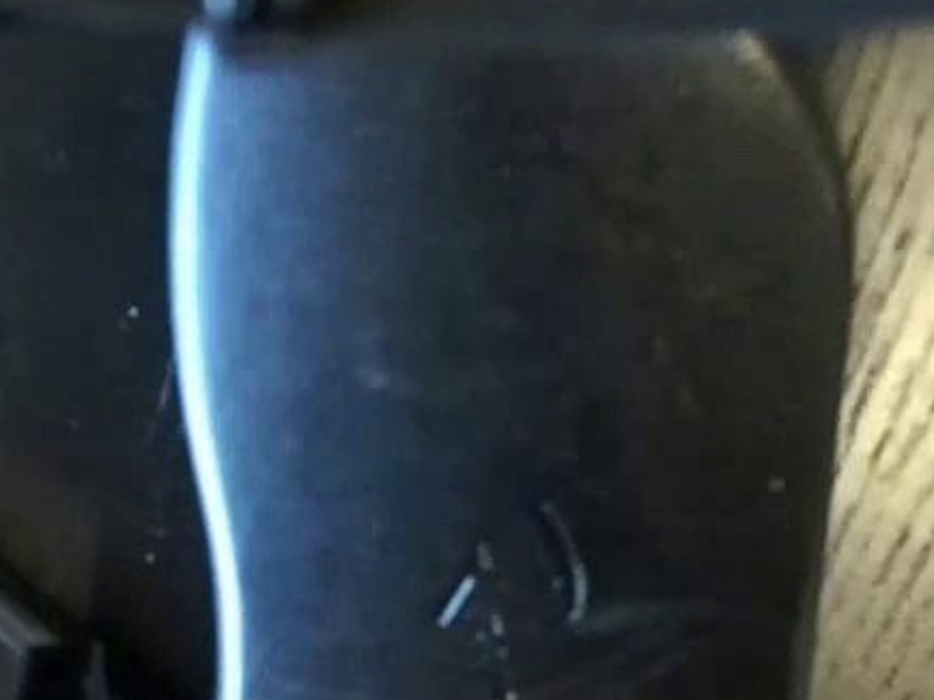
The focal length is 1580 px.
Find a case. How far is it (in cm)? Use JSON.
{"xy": [517, 457], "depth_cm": 16.3}
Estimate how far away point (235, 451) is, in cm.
16.8
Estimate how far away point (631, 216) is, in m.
0.154
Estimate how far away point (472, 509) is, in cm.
16.5
